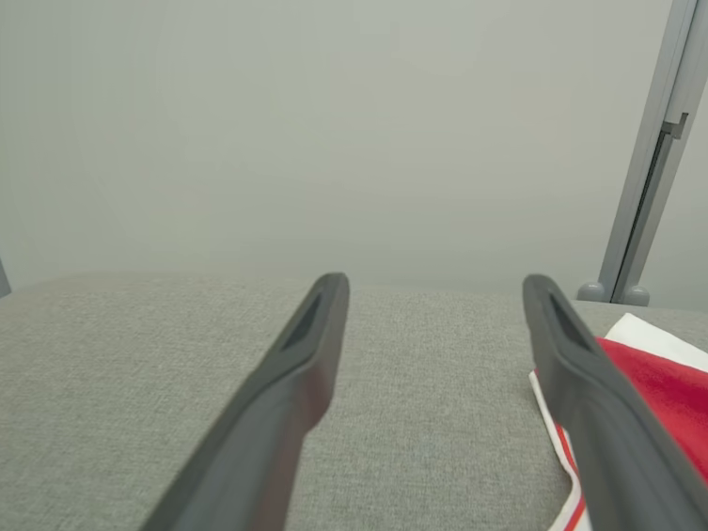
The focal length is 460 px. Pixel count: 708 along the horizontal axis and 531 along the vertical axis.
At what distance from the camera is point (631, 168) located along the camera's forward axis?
0.57 m

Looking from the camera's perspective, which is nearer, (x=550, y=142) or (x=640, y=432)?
(x=640, y=432)

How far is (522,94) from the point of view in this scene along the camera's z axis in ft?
1.83

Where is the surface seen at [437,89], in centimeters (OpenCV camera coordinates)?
(10.5, -22.4, 57.8)

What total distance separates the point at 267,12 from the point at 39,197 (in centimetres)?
45.6

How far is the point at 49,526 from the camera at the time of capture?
0.741 feet

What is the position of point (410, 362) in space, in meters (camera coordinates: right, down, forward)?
(0.037, 0.065, 0.308)

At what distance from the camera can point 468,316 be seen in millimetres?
368

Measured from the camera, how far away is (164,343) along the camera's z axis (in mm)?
345

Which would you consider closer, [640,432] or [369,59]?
[640,432]

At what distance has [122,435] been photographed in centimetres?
27.0

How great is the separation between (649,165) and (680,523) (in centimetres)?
65.0

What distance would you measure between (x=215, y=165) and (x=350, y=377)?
0.49 m

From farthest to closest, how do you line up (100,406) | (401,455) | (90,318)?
(90,318) → (100,406) → (401,455)

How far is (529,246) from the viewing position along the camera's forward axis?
64.9 centimetres

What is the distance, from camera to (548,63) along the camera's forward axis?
0.53 m

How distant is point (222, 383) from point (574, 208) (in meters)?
0.52

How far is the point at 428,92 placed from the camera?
583mm

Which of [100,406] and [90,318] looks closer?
[100,406]

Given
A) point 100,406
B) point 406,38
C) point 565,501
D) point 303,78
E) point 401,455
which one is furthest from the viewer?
point 303,78

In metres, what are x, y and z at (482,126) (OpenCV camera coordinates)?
(0.167, -0.183, 0.586)

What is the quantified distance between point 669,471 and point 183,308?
1.247 feet

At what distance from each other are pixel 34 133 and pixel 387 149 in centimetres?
49.6
